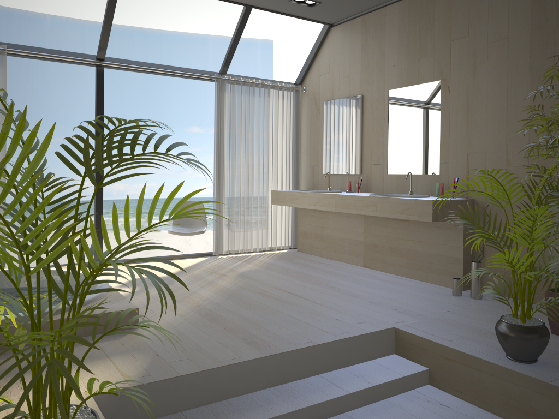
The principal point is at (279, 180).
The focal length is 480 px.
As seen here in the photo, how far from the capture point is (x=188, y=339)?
279cm

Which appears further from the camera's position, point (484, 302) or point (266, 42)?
point (266, 42)

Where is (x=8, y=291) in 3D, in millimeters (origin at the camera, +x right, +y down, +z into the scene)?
(-2121, 870, 3781)

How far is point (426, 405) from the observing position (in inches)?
102

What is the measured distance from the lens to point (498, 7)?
395 cm

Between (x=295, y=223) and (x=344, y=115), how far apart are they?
1.55 meters

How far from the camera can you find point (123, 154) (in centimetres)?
148

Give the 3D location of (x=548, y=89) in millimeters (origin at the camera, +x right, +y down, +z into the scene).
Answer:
(1561, -527, 2806)

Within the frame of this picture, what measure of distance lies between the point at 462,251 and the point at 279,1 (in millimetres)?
3042

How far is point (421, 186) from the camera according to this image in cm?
461

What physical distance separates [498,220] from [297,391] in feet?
7.67

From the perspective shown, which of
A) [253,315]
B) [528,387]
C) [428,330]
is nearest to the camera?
[528,387]

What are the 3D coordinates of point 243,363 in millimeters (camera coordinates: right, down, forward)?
(-185, 936, 2468)

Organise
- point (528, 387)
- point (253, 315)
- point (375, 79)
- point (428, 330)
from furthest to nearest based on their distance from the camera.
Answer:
point (375, 79)
point (253, 315)
point (428, 330)
point (528, 387)

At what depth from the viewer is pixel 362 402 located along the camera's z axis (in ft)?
8.39

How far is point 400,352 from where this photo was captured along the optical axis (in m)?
3.03

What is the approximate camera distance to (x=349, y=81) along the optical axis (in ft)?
17.9

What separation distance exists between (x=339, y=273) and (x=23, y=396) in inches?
155

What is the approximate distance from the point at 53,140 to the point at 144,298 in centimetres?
1197

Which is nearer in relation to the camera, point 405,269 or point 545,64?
point 545,64

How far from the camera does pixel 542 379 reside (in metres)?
2.29

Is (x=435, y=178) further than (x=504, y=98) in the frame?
Yes

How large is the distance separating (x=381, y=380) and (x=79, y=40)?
1441 cm
